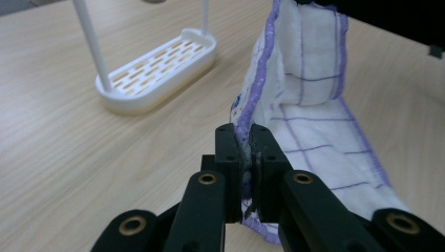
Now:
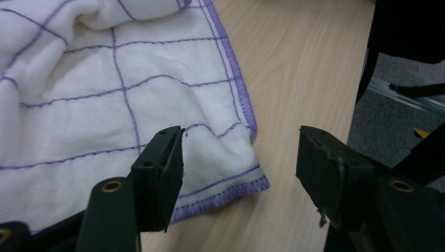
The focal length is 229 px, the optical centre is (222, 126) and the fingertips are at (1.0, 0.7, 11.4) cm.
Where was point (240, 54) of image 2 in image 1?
[366, 132]
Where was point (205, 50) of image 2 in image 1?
[343, 128]
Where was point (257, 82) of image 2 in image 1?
[383, 155]
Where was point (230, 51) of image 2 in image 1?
[360, 130]
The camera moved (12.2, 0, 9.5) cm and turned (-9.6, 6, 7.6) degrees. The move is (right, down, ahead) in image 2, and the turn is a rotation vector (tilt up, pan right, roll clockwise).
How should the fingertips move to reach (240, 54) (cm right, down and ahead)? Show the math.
Same point in image 1: (366, 132)
Lens distortion: small
With the camera's turn undone = (366, 132) rotated by (9.6, -6, -7.6) degrees = (334, 77)
Parallax in x = 334 - 240 = 94 px
Pixels from centre = 334 - 222 = 112 px
Depth = (focal length · move right - pixels from centre · move ahead) / parallax = (229 · 12.2 - 112 · 9.5) / 94 = (2793.8 - 1064) / 94 = 1729.8 / 94 = 18.4 cm
Right of the camera = (x - centre x) · depth / focal length = (240 - 222) · 18.4 / 229 = 1.4 cm
Down from the camera = (y - centre y) · depth / focal length = (54 - 126) · 18.4 / 229 = -5.8 cm
From the fingertips = (right, down, depth) - fingertips = (1.4, -5.8, 18.4) - (1.0, 0.7, 11.4) = (0.4, -6.5, 7.0) cm
Would the fingertips close on that exact spot? no
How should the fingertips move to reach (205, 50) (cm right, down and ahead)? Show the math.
Same point in image 1: (343, 128)
Lens distortion: small
With the camera's turn undone = (343, 128) rotated by (9.6, -6, -7.6) degrees = (312, 76)
Parallax in x = 312 - 205 = 107 px
Pixels from centre = 312 - 222 = 90 px
Depth = (focal length · move right - pixels from centre · move ahead) / parallax = (229 · 12.2 - 90 · 9.5) / 107 = (2793.8 - 855) / 107 = 1938.8 / 107 = 18.1 cm
Right of the camera = (x - centre x) · depth / focal length = (205 - 222) · 18.1 / 229 = -1.3 cm
Down from the camera = (y - centre y) · depth / focal length = (50 - 126) · 18.1 / 229 = -6.0 cm
From the fingertips = (right, down, depth) - fingertips = (-1.3, -6.0, 18.1) - (1.0, 0.7, 11.4) = (-2.3, -6.7, 6.7) cm
Would the fingertips close on that exact spot? no
